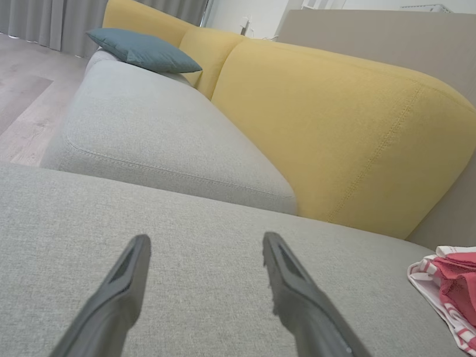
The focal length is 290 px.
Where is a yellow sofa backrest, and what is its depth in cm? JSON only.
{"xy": [364, 130], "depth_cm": 61.4}
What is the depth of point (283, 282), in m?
0.081
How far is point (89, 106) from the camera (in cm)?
66.3
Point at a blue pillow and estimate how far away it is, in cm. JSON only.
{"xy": [143, 51], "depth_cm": 143.0}
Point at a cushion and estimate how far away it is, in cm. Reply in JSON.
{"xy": [146, 135], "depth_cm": 59.6}
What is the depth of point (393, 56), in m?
0.928
